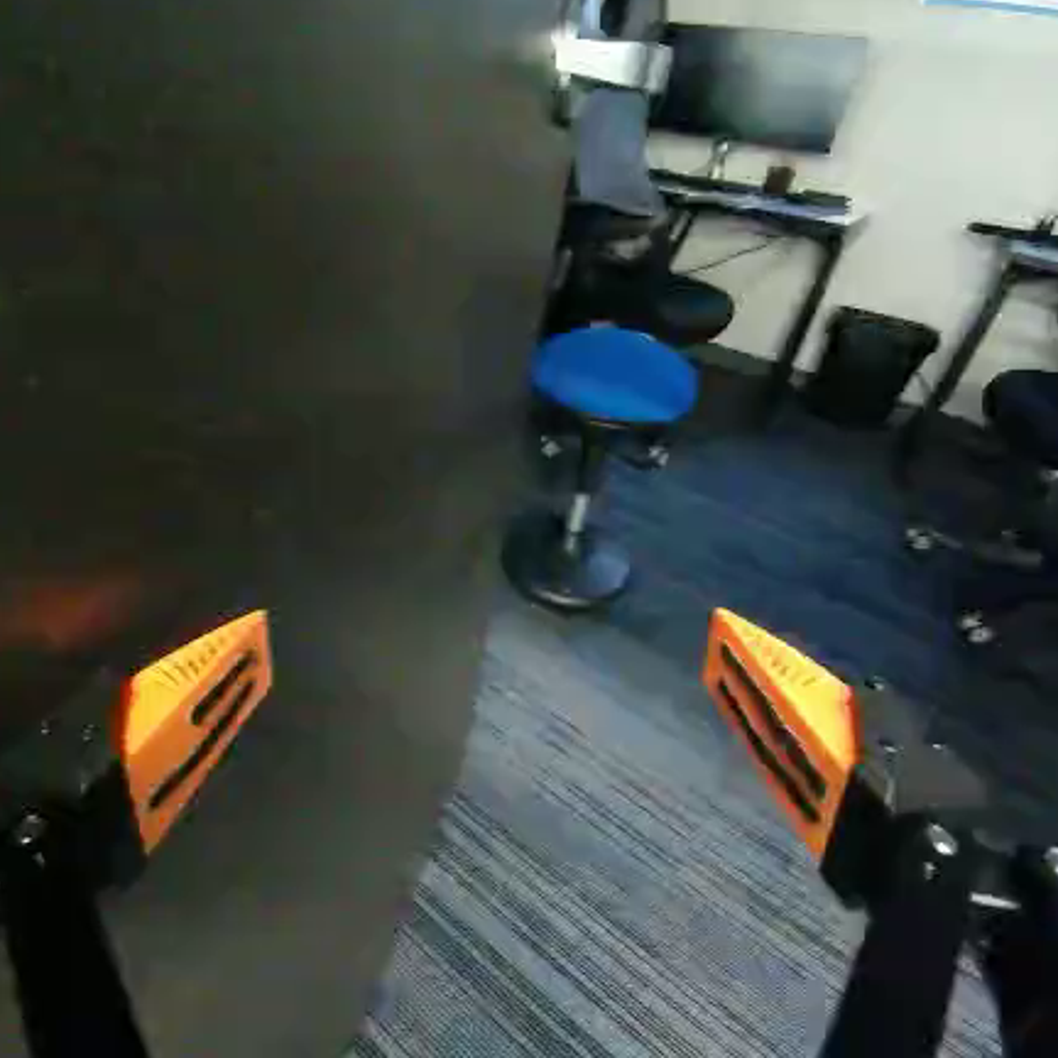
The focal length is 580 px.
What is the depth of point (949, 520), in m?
1.871
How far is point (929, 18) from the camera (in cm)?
196.0
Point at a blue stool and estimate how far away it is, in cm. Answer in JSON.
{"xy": [618, 385], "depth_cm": 108.3}
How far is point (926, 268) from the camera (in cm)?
225.8
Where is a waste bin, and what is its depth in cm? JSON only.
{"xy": [875, 353], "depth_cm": 228.2}
